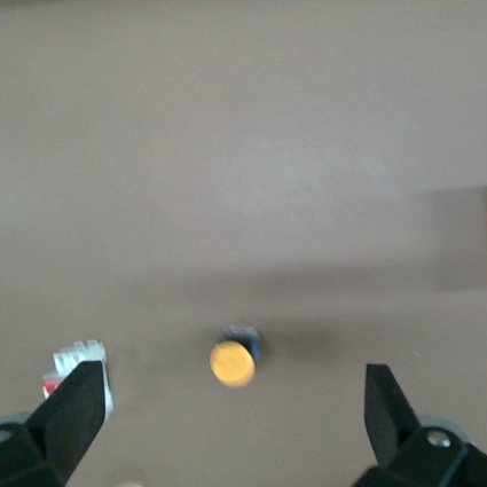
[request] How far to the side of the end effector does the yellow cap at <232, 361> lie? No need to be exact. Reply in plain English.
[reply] The sideways correction needed to align the end effector with the yellow cap at <232, 361> is 1in to the left.
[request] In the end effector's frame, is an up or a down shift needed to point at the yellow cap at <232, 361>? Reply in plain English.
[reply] To aim directly at the yellow cap at <232, 361>, the end effector must shift, in its own frame, down.
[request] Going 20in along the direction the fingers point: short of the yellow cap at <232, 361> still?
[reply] no
